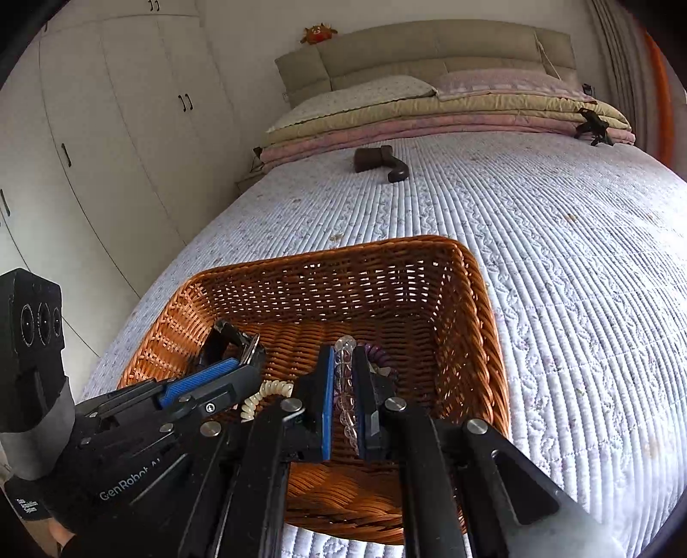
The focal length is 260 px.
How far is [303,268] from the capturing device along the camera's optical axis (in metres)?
0.224

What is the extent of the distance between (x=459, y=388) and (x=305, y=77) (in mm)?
1699

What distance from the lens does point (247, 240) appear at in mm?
461

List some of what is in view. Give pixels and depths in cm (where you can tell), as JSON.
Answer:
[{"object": "clear bead bracelet", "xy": [346, 386]}, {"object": "woven orange basket", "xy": [481, 309], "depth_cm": 13.0}]

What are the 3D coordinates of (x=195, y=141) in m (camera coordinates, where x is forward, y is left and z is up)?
(1.252, 0.897, 0.880)

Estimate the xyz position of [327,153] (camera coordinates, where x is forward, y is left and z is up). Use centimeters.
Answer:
(89.2, 5.7, 49.0)

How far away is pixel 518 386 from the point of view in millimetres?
145

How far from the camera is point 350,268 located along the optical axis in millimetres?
212

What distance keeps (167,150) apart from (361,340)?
4.992 ft

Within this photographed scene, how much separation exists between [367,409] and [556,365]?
0.542ft

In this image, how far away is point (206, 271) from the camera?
26.3cm

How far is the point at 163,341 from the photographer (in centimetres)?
21.6

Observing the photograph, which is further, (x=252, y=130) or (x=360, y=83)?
(x=252, y=130)

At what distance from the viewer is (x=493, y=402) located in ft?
0.300

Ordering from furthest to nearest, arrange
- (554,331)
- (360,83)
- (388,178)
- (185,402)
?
1. (360,83)
2. (388,178)
3. (554,331)
4. (185,402)

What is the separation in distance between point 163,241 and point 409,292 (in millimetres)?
1349

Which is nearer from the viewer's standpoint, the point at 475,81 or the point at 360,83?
the point at 475,81

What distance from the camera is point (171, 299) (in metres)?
0.242
